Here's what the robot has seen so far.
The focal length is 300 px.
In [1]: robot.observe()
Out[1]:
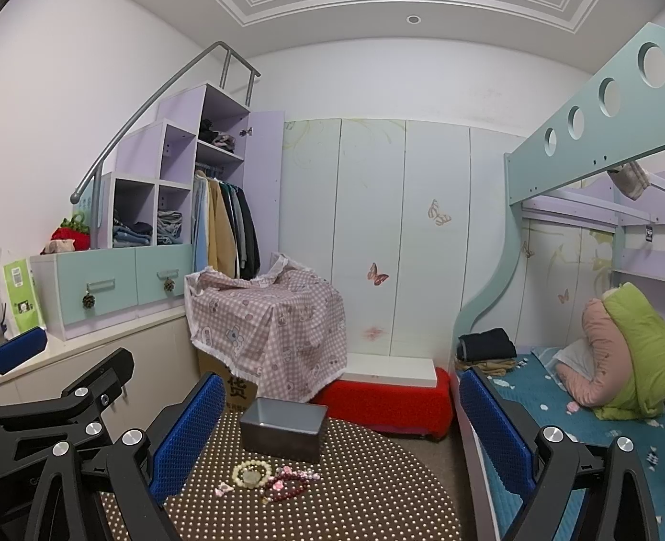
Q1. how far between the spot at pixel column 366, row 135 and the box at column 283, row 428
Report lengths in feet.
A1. 5.6 feet

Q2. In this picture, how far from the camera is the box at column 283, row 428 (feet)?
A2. 1.4 feet

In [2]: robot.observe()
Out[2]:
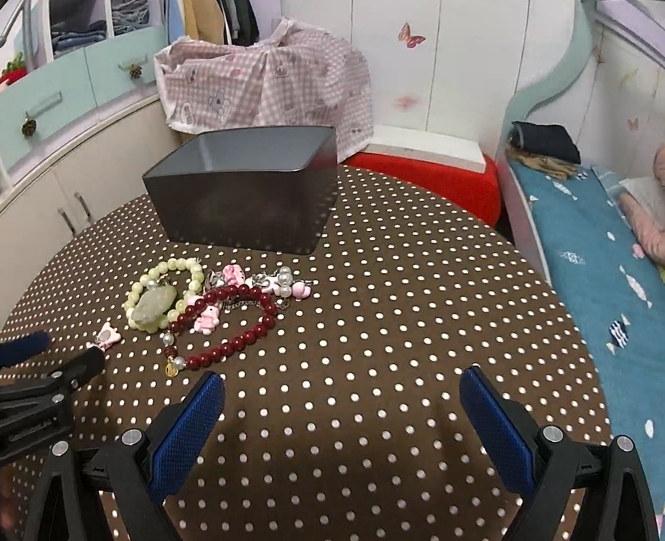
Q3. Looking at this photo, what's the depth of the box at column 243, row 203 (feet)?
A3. 0.6 feet

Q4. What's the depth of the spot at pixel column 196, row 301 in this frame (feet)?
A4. 0.6 feet

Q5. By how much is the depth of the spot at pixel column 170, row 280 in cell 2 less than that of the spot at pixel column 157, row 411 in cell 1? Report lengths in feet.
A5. 2.5 feet

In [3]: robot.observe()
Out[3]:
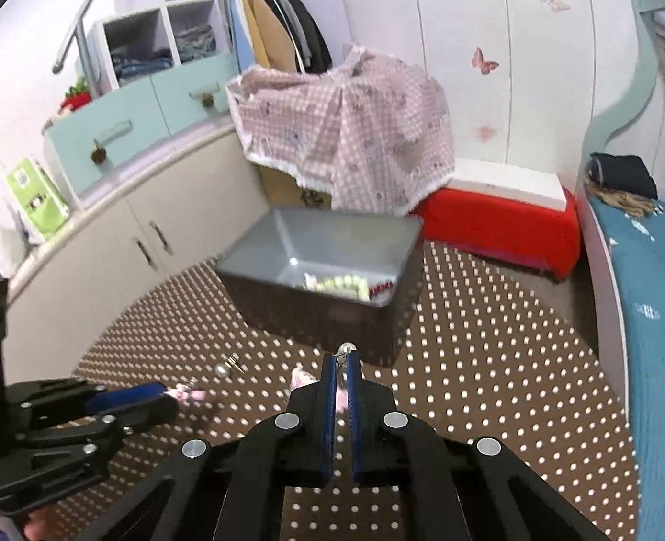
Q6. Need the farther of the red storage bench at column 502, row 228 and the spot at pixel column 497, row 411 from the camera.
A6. the red storage bench at column 502, row 228

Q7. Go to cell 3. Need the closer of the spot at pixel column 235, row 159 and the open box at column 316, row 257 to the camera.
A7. the open box at column 316, row 257

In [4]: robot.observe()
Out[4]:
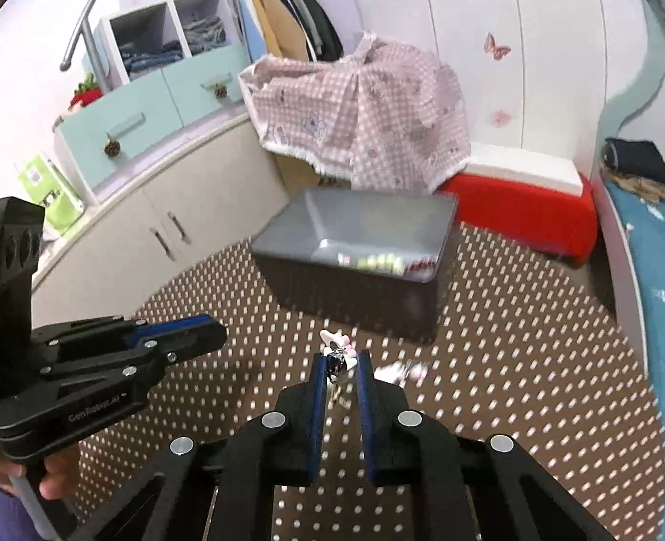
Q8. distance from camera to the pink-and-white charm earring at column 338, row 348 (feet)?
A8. 0.4 feet

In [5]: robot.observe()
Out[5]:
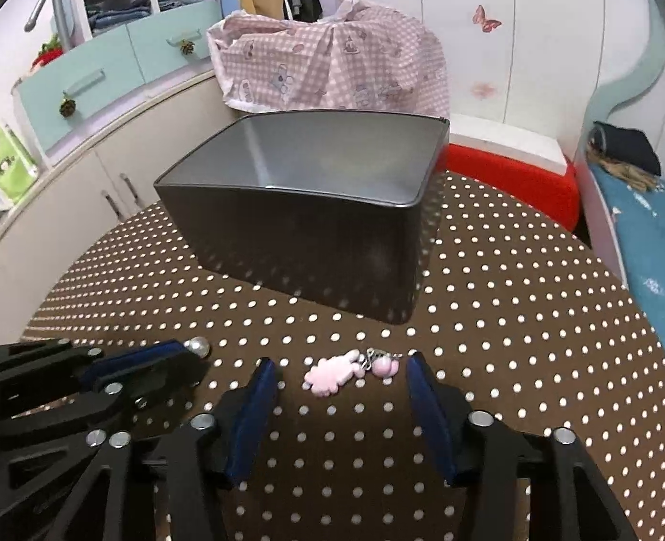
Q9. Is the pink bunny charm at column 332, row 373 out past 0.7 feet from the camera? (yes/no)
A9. no

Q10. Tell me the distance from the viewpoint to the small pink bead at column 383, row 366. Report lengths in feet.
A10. 0.4 feet

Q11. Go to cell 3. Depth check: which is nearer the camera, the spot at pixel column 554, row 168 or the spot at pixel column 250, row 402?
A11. the spot at pixel column 250, row 402

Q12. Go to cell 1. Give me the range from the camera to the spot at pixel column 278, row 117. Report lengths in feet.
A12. 5.8 feet

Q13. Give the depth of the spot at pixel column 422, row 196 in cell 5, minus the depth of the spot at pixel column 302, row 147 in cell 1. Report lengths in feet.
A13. -5.6 feet

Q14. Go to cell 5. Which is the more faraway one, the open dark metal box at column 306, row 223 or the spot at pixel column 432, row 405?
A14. the open dark metal box at column 306, row 223

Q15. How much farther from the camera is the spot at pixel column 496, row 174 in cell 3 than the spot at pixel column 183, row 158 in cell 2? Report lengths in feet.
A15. 2.9 feet

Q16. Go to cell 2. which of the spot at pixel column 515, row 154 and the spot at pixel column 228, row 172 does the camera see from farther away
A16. the spot at pixel column 515, row 154

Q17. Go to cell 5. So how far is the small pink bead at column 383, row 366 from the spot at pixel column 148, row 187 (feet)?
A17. 2.8 feet

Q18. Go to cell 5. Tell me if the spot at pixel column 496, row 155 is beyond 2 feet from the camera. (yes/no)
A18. yes

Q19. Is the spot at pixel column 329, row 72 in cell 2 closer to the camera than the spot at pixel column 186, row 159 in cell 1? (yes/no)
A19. yes

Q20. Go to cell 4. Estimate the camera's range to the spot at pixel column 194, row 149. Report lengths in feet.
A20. 2.6 feet

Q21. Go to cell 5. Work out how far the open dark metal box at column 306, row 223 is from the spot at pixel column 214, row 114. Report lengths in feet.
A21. 3.1 feet

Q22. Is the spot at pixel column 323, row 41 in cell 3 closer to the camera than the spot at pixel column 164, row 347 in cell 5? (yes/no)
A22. no

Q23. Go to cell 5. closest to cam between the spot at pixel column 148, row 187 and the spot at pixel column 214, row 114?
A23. the spot at pixel column 148, row 187

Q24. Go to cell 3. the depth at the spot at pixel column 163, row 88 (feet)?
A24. 2.4 feet

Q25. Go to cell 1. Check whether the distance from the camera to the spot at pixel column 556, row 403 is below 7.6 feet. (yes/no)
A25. yes

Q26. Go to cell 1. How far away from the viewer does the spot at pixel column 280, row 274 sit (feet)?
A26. 5.7 feet

